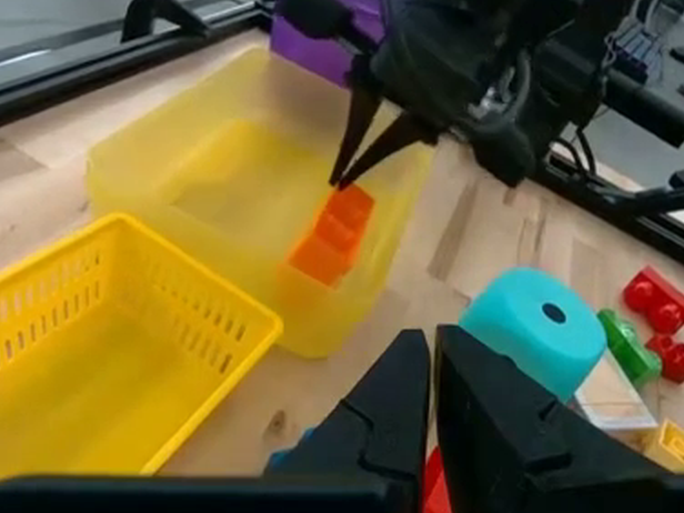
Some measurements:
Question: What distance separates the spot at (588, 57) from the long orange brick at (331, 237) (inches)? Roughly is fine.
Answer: 15

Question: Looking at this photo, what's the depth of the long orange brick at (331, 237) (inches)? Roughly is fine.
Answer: 15

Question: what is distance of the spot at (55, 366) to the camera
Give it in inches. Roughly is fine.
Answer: 12

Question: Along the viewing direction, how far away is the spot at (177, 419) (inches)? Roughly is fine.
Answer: 12

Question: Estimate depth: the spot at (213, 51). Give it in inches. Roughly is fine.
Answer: 25

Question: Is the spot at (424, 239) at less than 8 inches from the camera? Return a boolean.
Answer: false

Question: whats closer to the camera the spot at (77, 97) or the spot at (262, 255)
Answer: spot at (262, 255)

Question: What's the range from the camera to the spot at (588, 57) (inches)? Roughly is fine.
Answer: 24

